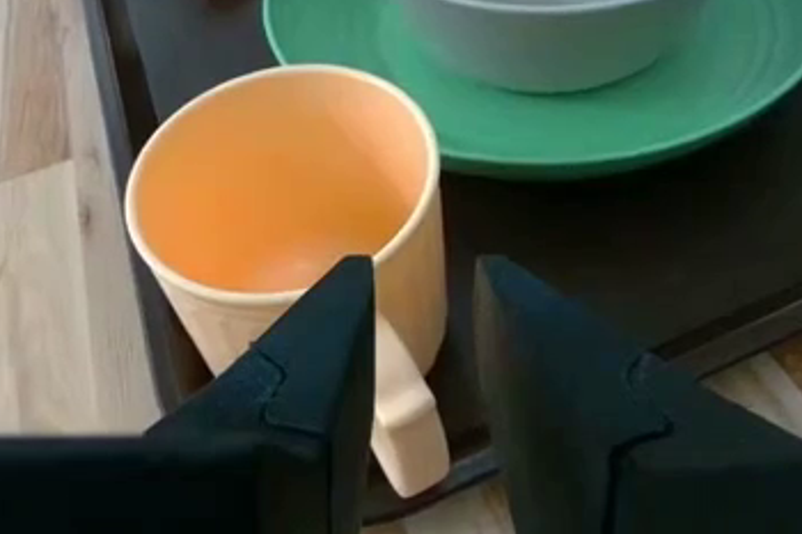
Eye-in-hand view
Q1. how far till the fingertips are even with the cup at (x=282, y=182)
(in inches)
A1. 5.5

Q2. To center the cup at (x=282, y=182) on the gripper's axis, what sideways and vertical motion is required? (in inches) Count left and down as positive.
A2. [1.6, 1.4]

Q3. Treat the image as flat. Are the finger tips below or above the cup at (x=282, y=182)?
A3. below

